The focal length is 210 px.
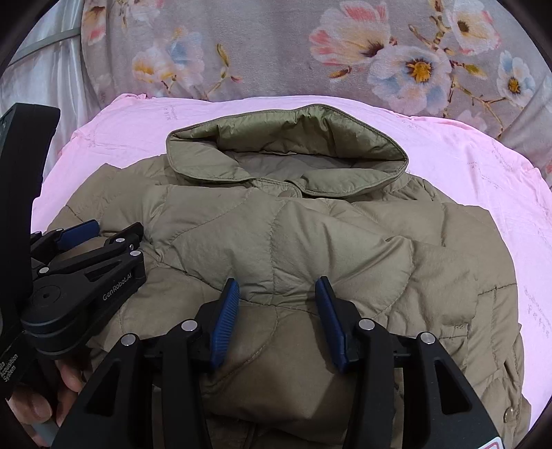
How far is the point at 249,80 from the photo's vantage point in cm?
42.9

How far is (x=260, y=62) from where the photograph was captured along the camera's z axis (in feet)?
1.264

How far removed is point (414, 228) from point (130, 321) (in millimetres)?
204

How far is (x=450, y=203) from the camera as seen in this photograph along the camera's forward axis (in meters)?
0.164

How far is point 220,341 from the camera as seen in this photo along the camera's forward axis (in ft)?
0.240

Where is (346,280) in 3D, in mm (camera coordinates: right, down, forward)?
(39, 27, 115)

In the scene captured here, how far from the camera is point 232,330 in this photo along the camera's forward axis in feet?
0.311

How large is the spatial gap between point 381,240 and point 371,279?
0.026 m

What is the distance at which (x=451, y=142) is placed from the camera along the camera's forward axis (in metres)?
0.331

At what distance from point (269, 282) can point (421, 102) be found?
21.76 inches

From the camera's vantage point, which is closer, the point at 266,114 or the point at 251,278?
the point at 251,278

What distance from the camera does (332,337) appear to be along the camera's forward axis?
0.252 ft

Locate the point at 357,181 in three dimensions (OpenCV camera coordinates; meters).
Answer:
(0.067, -0.042, 0.167)

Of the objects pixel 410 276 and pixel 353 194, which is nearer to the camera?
pixel 410 276

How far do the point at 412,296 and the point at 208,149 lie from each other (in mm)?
230

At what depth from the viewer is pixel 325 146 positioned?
23.2 cm

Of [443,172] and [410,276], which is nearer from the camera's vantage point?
[410,276]
